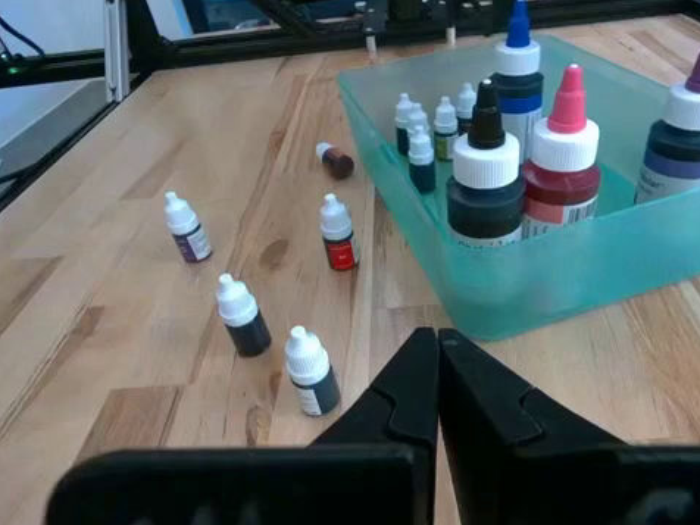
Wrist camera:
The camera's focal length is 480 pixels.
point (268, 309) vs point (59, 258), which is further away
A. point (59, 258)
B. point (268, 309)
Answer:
A
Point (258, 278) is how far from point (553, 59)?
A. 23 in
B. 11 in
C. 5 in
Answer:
B
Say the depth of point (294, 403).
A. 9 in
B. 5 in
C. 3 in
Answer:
A
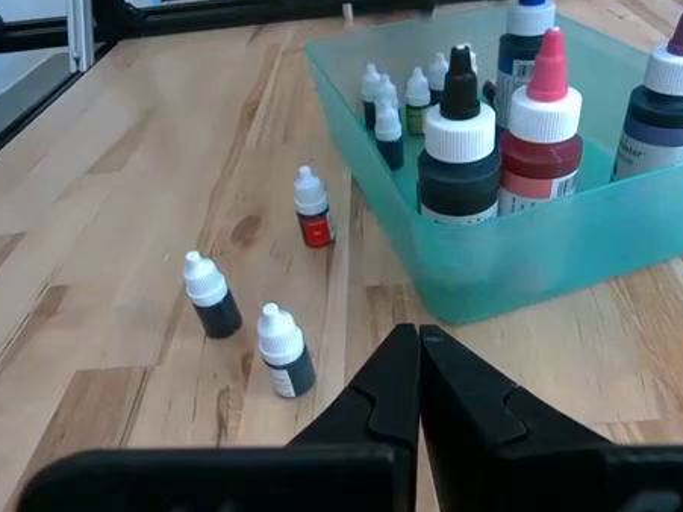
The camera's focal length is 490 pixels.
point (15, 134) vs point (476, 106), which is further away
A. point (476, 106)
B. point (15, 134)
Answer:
B
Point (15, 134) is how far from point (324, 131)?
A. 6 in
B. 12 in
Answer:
B
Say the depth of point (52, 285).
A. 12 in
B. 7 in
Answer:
A
